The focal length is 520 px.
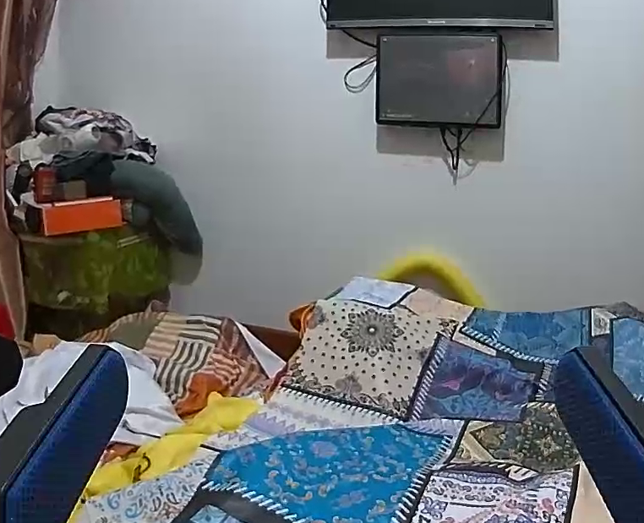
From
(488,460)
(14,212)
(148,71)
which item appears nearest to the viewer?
(488,460)

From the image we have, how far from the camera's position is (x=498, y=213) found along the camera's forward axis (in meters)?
1.61

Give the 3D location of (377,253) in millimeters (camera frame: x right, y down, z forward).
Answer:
(189, -25, 1788)

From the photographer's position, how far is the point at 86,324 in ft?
5.72

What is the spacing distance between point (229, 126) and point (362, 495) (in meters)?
1.58

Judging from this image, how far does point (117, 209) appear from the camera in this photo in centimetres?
166.8

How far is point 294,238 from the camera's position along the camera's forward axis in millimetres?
1881

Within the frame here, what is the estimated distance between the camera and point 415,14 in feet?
4.81

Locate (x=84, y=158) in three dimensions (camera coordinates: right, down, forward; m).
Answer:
(-0.829, -0.342, 1.655)

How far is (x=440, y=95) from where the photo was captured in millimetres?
1507

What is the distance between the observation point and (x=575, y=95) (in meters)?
1.42

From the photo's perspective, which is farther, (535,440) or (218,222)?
(218,222)

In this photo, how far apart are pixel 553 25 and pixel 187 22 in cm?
134.3

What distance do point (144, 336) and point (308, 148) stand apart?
2.821 ft

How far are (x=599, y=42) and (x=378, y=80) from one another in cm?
72.8

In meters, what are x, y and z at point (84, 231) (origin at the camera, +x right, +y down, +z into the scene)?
(-0.795, -0.088, 1.618)

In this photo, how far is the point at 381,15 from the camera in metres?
1.51

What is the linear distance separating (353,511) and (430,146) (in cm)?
133.2

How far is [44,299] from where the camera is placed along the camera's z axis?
69.66 inches

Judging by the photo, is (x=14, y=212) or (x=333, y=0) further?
(x=14, y=212)

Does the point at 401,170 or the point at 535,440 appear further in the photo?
the point at 401,170

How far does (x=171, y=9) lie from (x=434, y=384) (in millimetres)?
1746

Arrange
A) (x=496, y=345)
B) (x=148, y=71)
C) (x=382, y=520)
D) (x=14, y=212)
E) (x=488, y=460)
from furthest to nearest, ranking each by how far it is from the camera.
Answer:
(x=148, y=71) → (x=14, y=212) → (x=496, y=345) → (x=488, y=460) → (x=382, y=520)
